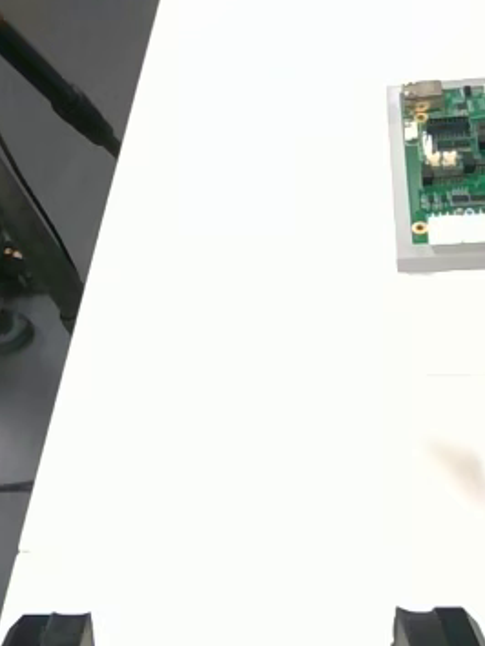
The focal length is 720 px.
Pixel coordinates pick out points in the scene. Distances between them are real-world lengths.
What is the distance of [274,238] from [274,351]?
11.9 cm

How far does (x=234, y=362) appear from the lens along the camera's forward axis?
57.8 centimetres

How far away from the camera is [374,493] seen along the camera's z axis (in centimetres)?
49.7

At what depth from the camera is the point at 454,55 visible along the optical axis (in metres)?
0.740

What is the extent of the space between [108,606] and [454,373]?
29.8cm

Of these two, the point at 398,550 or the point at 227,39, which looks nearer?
the point at 398,550

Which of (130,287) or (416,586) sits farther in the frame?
(130,287)

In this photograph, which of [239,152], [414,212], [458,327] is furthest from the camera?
[239,152]

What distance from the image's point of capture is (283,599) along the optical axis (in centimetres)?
46.8

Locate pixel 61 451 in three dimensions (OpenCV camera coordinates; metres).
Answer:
(-0.140, 0.099, 0.558)

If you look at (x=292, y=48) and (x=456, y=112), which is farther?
(x=292, y=48)

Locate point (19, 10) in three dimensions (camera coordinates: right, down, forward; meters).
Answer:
(-0.696, -0.977, 2.218)

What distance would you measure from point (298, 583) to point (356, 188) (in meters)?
0.358

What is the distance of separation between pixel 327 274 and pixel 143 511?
247 millimetres

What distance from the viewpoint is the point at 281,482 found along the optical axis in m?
0.513

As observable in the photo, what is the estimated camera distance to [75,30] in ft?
6.908

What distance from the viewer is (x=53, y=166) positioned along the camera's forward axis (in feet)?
5.955

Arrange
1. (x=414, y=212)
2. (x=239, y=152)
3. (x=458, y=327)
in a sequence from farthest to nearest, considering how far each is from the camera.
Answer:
(x=239, y=152) > (x=458, y=327) > (x=414, y=212)

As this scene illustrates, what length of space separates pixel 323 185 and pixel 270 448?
26.8 centimetres

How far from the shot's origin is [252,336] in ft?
1.931

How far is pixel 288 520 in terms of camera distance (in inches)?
19.54

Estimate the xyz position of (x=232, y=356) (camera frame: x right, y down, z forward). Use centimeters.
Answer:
(-0.8, 2.7, 58.0)

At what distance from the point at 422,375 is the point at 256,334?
137mm
